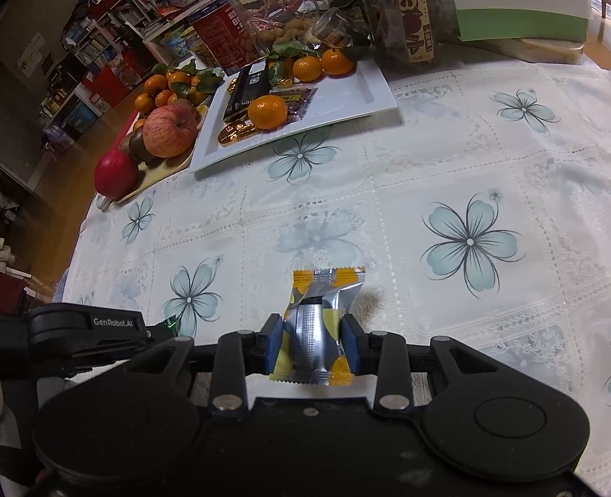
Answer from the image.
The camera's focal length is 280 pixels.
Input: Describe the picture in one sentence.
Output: A black robot gripper holds a small shiny wrapped packet over a table with a floral cloth, with fruit and snacks set out behind it.
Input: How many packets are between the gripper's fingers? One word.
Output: One
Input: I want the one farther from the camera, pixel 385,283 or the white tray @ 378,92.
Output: white tray @ 378,92
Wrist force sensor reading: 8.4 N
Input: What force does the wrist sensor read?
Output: 8.4 N
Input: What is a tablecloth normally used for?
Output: It is used to cover and protect a table.
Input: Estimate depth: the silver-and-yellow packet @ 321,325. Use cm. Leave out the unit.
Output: 13.6
